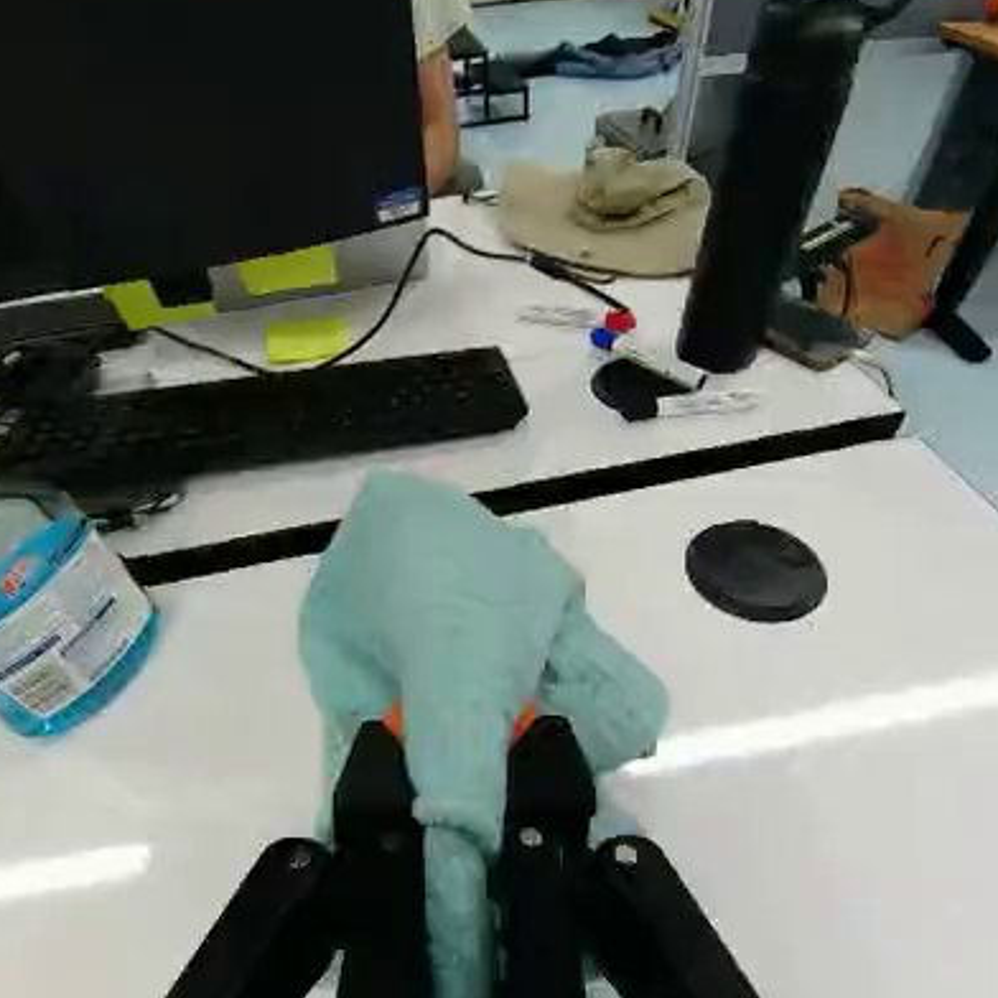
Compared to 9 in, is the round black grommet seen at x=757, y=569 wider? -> no
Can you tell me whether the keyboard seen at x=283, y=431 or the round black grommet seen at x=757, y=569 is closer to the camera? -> the round black grommet
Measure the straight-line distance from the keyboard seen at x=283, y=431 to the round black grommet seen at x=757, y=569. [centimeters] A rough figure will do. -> approx. 38 cm
